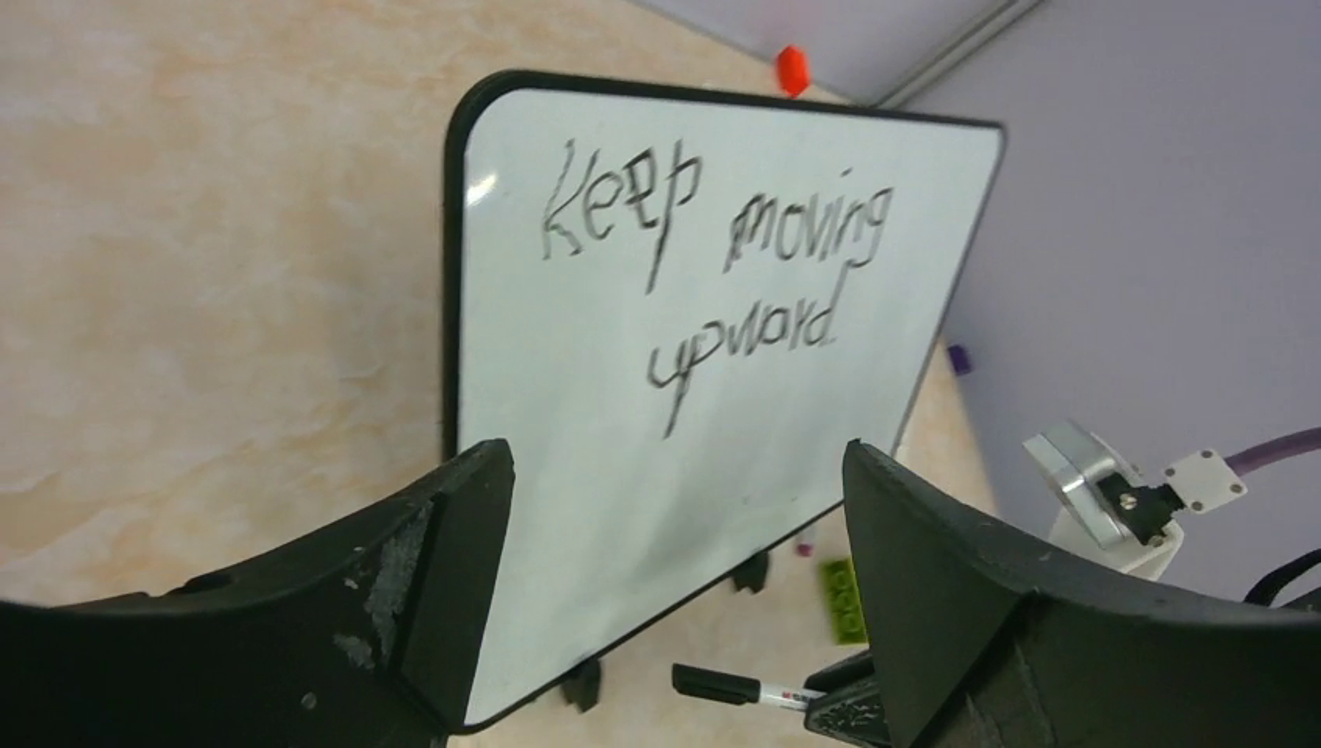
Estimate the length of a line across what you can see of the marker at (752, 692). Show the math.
Physical span ≈ 6.5 cm
Opposite edges: (672, 677), (808, 704)
Span in the image = sqrt((808 - 672)^2 + (704 - 677)^2) = 139 px
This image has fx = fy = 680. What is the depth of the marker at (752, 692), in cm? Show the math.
Depth = focal length * physical span / span in the image = 680 * 6.5 / 139 = 31.8 cm
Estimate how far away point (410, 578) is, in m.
0.095
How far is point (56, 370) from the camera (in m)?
0.296
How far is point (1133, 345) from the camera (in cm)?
69.4
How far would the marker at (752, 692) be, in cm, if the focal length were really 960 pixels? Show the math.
Depth = focal length * physical span / span in the image = 960 * 6.5 / 139 = 44.9 cm
